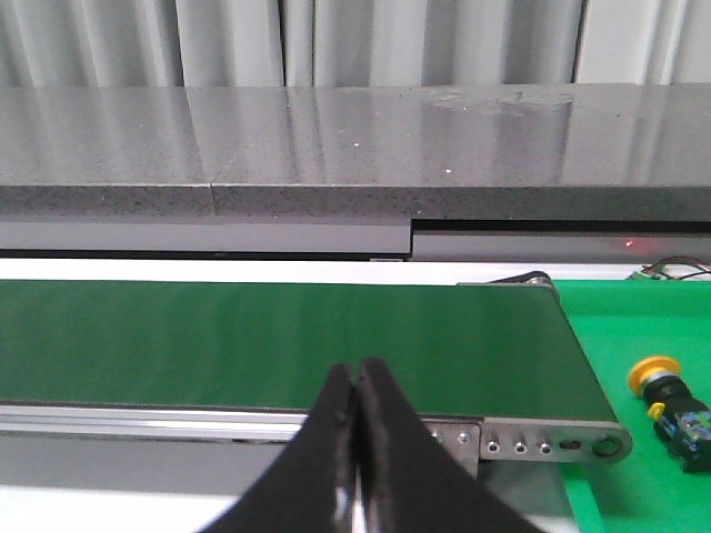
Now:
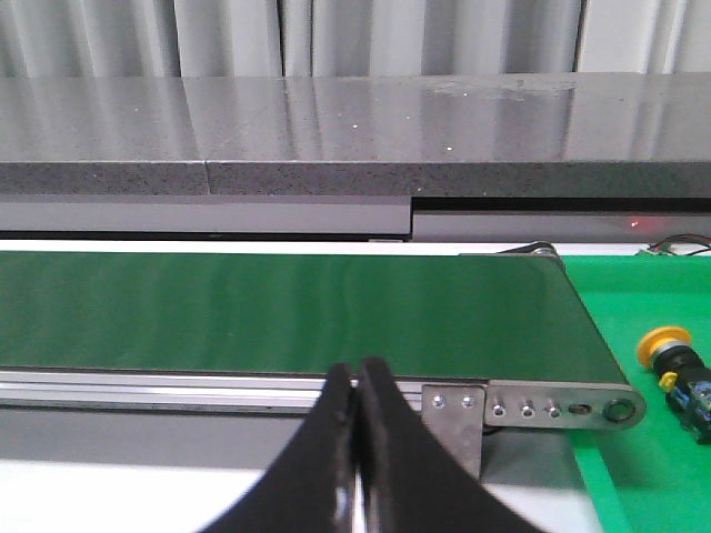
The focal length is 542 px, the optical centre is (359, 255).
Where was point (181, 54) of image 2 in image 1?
[184, 65]
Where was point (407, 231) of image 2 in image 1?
[407, 250]
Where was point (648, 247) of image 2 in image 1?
[642, 268]
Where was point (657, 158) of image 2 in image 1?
[651, 181]
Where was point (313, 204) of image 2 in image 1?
[316, 225]
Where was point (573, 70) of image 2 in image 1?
[572, 81]
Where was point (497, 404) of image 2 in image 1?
[491, 440]
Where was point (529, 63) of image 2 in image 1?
[528, 73]
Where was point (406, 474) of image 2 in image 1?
on the gripper
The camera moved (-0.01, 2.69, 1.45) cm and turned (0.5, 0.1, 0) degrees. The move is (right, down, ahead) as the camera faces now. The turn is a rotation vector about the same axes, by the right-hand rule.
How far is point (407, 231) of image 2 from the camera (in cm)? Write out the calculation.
In image 1: (407, 250)
Lens distortion: small
With the camera's turn undone = (407, 250) rotated by (-0.5, -0.1, 0) degrees = (406, 255)
Shift in y = 255 − 231 = 24 px
Pixels from centre = 255 − 255 = 0 px
Depth = (focal length × move down − pixels from centre × move ahead) ÷ shift = (542 × 2.69 − 0 × 1.45) ÷ 24 = (1457.98 − 0) ÷ 24 = 1457.98 ÷ 24 = 60.7 cm
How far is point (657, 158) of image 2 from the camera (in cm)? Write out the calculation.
In image 1: (651, 181)
Lens distortion: small
With the camera's turn undone = (651, 181) rotated by (-0.5, -0.1, 0) degrees = (649, 186)
Shift in y = 186 − 158 = 28 px
Pixels from centre = 186 − 255 = -69 px
Depth = (focal length × move down − pixels from centre × move ahead) ÷ shift = (542 × 2.69 − (-69) × 1.45) ÷ 28 = (1457.98 − (-100.05)) ÷ 28 = 1558.03 ÷ 28 = 55.6 cm
